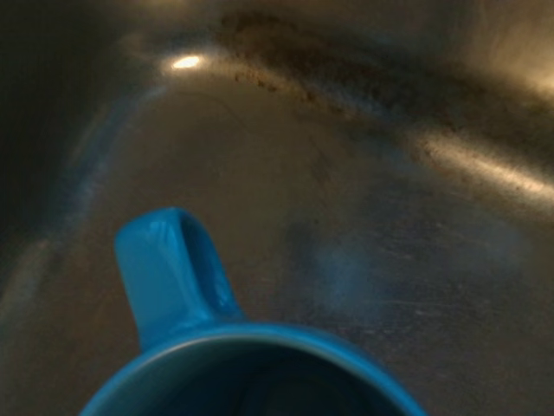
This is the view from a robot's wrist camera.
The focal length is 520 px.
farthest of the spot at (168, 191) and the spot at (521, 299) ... The spot at (168, 191)
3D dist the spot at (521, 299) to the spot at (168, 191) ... 0.118 m
